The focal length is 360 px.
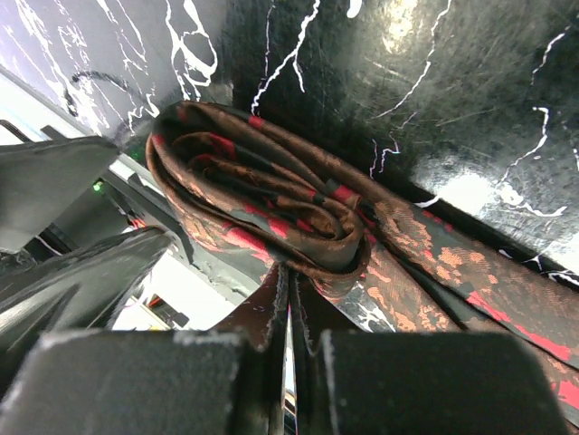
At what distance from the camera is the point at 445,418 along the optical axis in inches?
1.15

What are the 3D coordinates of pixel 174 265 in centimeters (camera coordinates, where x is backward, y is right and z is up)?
(-45.1, -15.2, -5.6)

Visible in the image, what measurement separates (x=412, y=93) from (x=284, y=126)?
0.056 m

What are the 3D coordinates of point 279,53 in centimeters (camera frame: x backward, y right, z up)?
(-11.5, -0.5, 5.5)

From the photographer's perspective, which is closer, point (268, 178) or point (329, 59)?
point (329, 59)

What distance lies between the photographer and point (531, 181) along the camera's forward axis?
0.093 metres

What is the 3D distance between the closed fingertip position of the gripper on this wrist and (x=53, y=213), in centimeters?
12.0

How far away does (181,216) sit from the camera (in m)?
0.139

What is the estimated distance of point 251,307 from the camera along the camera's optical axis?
0.305ft

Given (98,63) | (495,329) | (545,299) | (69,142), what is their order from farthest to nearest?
1. (98,63)
2. (69,142)
3. (495,329)
4. (545,299)

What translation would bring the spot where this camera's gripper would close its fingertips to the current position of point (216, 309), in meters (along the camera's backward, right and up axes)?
(-0.338, -0.103, -0.102)

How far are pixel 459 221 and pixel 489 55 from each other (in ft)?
0.181

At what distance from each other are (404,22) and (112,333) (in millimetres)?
90

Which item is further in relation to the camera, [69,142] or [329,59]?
[69,142]

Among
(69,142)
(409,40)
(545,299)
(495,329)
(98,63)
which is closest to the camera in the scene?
(409,40)

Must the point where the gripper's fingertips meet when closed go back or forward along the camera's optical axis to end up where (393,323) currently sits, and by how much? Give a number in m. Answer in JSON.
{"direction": "forward", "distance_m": 0.020}

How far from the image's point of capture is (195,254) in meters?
0.339

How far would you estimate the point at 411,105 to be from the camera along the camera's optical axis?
9.9 cm

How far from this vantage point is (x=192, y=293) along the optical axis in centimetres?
51.3

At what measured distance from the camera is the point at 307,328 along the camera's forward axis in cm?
7.8

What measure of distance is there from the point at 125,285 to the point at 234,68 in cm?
9.4

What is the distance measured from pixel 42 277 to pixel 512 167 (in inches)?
5.63

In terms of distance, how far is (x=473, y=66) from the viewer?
8.2 cm

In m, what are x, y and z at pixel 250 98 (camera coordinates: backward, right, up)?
(-0.139, -0.017, 0.048)

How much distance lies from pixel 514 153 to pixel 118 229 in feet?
1.112

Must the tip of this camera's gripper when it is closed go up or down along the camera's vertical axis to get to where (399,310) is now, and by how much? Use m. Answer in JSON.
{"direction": "down", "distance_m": 0.020}
